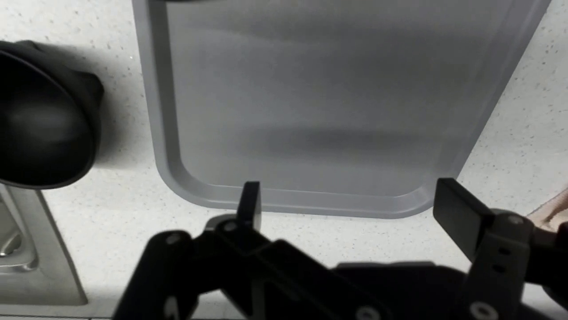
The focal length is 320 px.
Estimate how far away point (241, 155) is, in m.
0.33
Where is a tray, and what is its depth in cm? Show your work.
Location: (310, 89)
Edge pixels: (148, 109), (493, 109)
Size in pixels = 493 - 148 = 345 px
Actual size: about 30.8 cm
Depth = focal length * actual size / size in pixels = 320 * 30.8 / 345 = 28.6 cm
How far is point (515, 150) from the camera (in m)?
0.34
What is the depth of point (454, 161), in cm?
32.9
